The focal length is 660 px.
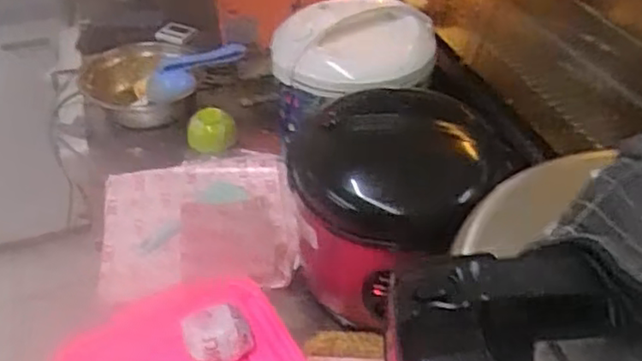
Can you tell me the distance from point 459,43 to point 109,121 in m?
0.664

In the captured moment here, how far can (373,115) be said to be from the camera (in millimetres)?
784

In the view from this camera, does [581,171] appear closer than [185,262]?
Yes

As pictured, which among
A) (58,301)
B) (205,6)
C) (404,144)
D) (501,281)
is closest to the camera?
(501,281)

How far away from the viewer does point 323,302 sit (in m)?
0.877

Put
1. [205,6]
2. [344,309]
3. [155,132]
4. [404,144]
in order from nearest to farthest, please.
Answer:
[404,144] < [344,309] < [155,132] < [205,6]

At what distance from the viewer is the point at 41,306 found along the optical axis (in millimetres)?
1901

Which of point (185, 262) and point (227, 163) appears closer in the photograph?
point (185, 262)

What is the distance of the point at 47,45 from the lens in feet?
5.199

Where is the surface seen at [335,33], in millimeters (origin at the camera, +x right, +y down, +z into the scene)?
(22, -220, 994)

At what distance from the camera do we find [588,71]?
3.709 ft

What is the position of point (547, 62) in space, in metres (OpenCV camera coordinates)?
(0.389, -0.204, 1.139)

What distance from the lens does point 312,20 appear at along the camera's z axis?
101.5cm

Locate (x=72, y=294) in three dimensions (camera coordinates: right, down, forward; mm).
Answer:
(-714, 328, 1905)

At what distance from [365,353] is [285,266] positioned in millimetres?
158

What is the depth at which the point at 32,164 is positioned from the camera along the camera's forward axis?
1894 mm

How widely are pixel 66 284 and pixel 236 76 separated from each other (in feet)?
3.388

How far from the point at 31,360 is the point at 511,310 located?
1.671 metres

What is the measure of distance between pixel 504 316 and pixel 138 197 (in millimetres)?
759

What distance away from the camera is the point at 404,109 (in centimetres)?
80.7

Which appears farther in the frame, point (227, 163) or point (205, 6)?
point (205, 6)

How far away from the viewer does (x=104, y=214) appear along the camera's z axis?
104.9 cm

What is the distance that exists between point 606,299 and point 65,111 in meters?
1.156
